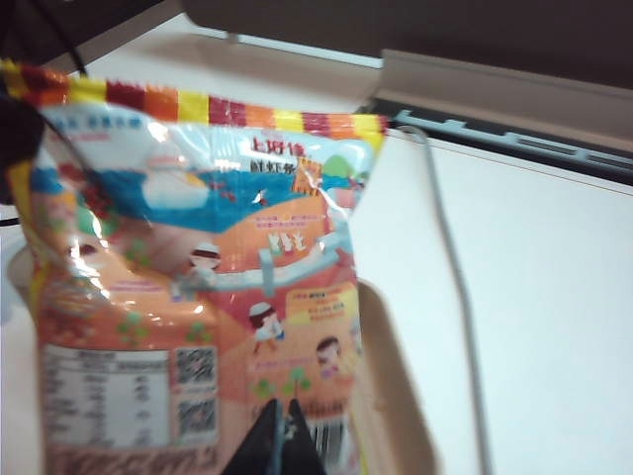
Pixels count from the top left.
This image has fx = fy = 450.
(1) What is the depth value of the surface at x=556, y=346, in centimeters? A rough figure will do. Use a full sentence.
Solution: From the look of it, the surface at x=556, y=346 is 36 centimeters from the camera.
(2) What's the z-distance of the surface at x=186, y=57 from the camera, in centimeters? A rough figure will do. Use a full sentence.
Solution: The surface at x=186, y=57 has a depth from the camera of 79 centimeters.
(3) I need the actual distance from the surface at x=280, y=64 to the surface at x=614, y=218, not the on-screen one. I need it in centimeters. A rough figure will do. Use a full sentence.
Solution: The real-world distance between the surface at x=280, y=64 and the surface at x=614, y=218 is approximately 53 centimeters.
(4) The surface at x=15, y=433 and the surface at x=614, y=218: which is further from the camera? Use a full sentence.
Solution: In this photo, of the surface at x=15, y=433 and the surface at x=614, y=218, the more distant one is the surface at x=614, y=218.
